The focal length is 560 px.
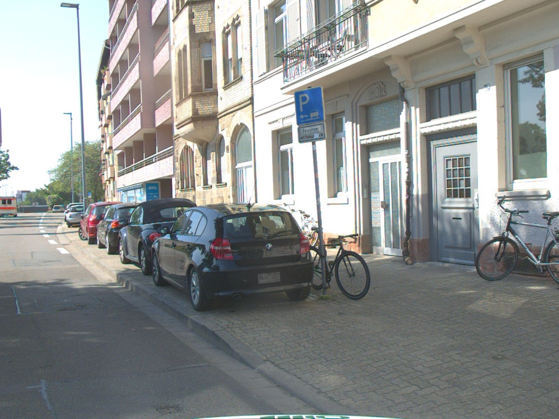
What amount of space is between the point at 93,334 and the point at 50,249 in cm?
1552

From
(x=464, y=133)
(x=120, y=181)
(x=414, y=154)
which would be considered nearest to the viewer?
(x=464, y=133)

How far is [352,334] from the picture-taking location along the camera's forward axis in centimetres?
630

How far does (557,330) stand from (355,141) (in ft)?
26.6

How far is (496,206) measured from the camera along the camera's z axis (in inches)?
377

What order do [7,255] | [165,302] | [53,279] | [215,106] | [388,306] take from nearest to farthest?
[388,306] < [165,302] < [53,279] < [7,255] < [215,106]

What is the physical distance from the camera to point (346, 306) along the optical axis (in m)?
7.80

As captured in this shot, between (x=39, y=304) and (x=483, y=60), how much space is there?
8.35m

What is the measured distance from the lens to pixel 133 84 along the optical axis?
34609mm

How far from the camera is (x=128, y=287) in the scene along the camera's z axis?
11119mm

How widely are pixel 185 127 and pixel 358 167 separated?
1164cm

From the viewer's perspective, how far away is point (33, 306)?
8.98 metres

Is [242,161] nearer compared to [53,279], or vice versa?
[53,279]

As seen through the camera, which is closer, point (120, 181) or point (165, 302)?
point (165, 302)

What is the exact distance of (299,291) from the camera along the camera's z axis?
8.32 m

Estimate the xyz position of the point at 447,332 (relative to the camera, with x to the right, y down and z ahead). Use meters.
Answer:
(1.83, 1.29, 6.19)

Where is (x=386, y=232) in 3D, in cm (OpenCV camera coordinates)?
(244, 50, 1282)

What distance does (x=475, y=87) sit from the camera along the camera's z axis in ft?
33.6

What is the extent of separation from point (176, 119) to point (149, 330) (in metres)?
21.9

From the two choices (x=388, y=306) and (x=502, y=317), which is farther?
(x=388, y=306)

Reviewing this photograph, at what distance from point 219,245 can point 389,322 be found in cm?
234

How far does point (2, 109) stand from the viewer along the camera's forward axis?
114 ft

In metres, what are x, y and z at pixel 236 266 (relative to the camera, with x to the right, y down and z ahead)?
(-0.56, 0.71, 7.34)
